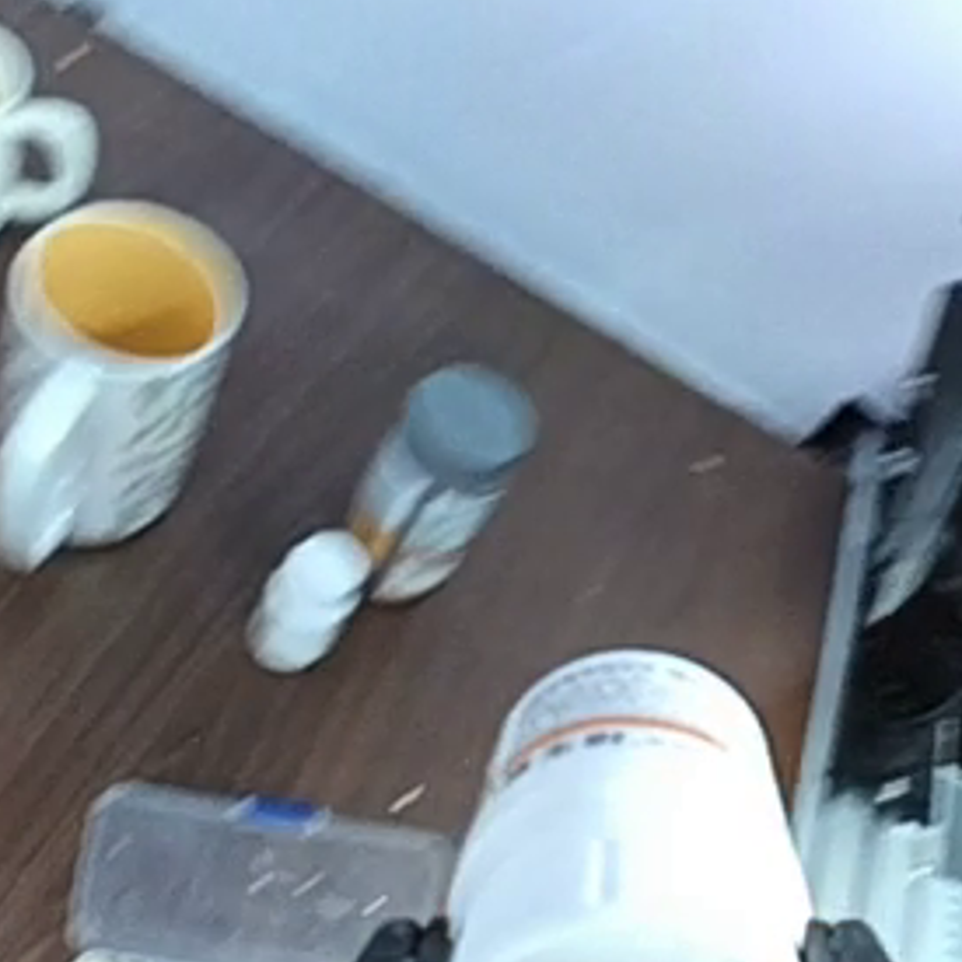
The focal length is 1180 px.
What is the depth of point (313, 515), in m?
0.550
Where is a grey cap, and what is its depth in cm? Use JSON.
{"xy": [474, 425], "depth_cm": 48.3}
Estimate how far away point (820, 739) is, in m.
0.604
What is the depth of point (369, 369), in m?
0.634
